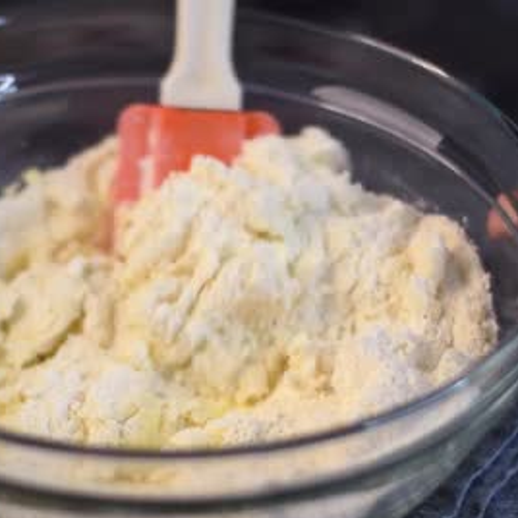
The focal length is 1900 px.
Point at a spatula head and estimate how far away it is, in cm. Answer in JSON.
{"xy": [178, 142], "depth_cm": 65.3}
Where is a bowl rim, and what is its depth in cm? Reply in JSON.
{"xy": [138, 455], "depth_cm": 49.0}
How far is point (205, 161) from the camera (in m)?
0.636
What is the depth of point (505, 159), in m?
0.623
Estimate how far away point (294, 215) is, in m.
0.620
